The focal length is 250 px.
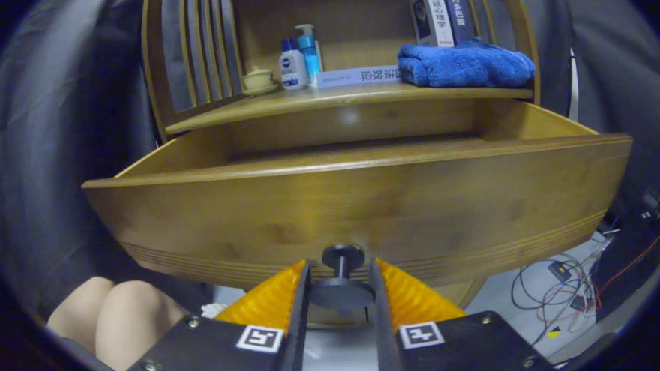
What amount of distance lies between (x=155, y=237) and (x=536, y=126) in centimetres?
43.4

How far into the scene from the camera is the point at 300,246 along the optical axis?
15.7 centimetres

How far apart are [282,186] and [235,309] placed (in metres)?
0.078

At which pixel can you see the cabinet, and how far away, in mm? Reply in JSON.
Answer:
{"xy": [335, 5], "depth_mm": 449}

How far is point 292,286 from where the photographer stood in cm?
11.5

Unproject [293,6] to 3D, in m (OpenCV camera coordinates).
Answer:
(-0.102, -0.519, 0.457)

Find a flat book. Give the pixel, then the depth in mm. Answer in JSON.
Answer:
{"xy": [356, 76], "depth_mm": 404}

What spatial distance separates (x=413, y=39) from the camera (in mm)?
477

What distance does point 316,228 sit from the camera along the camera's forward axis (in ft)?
0.484

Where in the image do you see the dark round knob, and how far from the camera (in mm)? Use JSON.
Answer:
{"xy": [343, 261], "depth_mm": 145}

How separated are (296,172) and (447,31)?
44.0cm

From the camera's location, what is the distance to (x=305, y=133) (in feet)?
1.433

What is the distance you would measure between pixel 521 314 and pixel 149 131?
1504mm

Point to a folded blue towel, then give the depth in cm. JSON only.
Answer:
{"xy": [466, 65], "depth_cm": 21.6}

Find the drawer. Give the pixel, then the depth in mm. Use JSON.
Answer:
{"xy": [358, 200], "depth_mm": 134}

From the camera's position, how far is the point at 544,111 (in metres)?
0.189

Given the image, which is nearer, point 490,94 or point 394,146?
point 490,94

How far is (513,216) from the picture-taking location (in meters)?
0.134

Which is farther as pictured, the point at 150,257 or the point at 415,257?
the point at 150,257

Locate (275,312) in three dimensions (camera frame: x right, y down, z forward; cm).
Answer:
(-2.4, 6.2, 9.0)

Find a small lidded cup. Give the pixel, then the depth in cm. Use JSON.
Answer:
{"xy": [259, 80], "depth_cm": 48.4}

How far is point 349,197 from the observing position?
133mm

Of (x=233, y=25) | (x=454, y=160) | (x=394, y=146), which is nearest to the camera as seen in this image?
(x=454, y=160)
